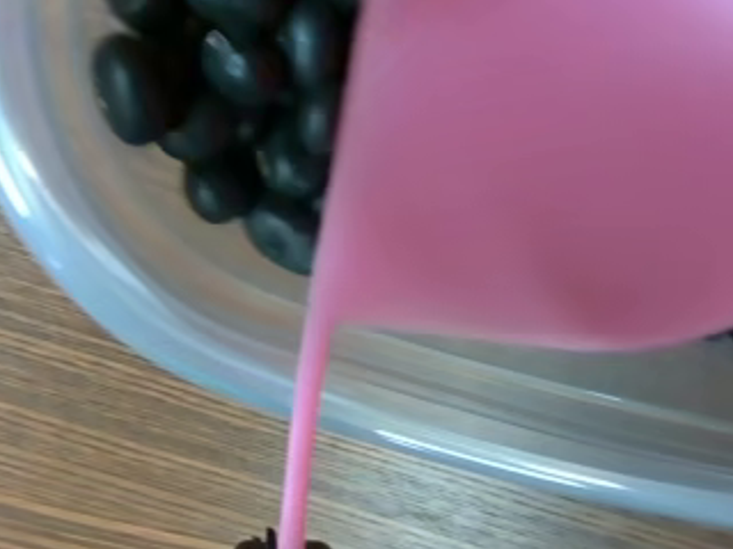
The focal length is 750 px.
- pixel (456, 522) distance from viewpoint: 195 mm
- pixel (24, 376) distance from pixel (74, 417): 15 mm
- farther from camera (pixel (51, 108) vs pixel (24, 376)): pixel (24, 376)
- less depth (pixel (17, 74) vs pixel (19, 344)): pixel (17, 74)
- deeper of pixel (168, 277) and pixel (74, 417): pixel (74, 417)
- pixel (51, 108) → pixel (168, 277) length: 20 mm
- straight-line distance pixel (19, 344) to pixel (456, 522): 118 mm
